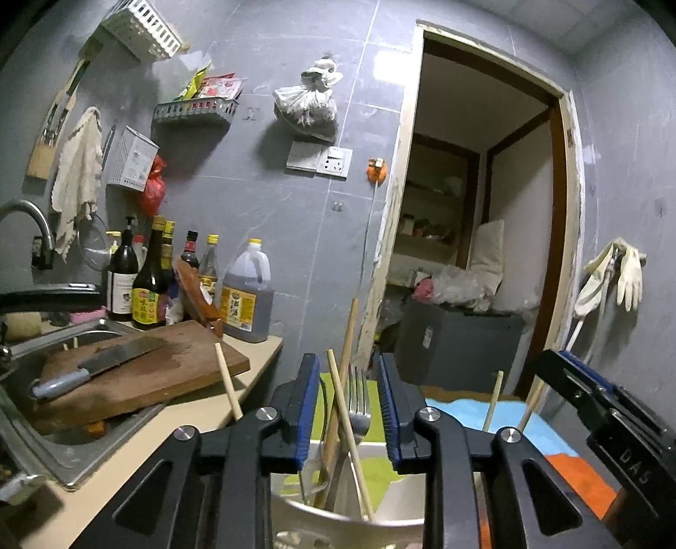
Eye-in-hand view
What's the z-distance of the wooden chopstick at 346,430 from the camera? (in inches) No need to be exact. Around 6 inches
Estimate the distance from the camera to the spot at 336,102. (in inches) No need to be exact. Around 28 inches
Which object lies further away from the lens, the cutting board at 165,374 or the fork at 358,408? The cutting board
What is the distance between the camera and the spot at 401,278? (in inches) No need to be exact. Around 79 inches
